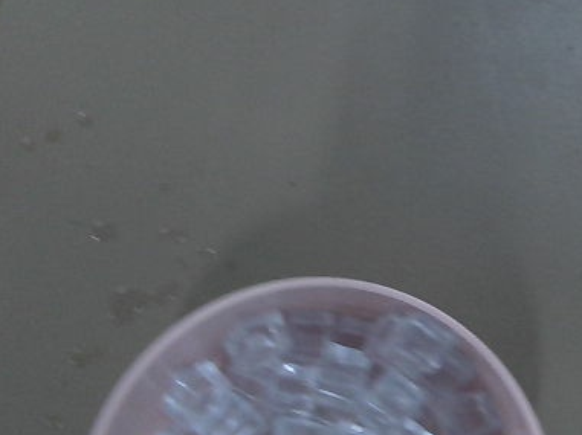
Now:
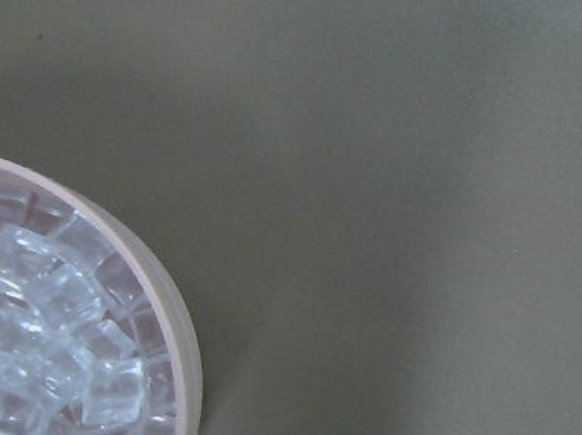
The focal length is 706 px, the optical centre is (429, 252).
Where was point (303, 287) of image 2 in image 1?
[564, 365]
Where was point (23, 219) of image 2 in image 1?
[332, 338]
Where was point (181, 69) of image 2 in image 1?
[420, 190]
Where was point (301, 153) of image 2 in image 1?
[540, 243]
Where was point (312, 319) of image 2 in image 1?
[578, 393]
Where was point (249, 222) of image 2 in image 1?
[504, 313]
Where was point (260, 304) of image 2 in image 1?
[527, 387]
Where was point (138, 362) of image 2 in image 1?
out of view
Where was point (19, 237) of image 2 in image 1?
[336, 355]
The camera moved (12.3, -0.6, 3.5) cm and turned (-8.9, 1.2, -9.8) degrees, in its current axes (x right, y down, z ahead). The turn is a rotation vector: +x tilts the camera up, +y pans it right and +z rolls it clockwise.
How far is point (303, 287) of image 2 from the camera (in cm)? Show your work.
Same point in image 1: (564, 365)
Lens distortion: small
Without the rotation = (564, 365) rotated by (8.9, -1.2, 9.8) degrees = (535, 274)
Disparity in x = 535 − 303 = 232 px
Pixels from centre = 535 − 429 = 106 px
Depth = (focal length × move right − pixels from centre × move ahead) ÷ disparity = (706 × 12.3 − 106 × 3.5) ÷ 232 = (8683.8 − 371) ÷ 232 = 8312.8 ÷ 232 = 35.8 cm
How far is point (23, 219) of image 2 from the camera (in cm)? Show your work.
Same point in image 1: (332, 338)
Lens distortion: small
Without the rotation = (332, 338) rotated by (8.9, -1.2, 9.8) degrees = (314, 210)
Disparity in x = 314 − 23 = 291 px
Pixels from centre = 314 − 429 = -115 px
Depth = (focal length × move right − pixels from centre × move ahead) ÷ disparity = (706 × 12.3 − (-115) × 3.5) ÷ 291 = (8683.8 − (-402.5)) ÷ 291 = 9086.3 ÷ 291 = 31.2 cm
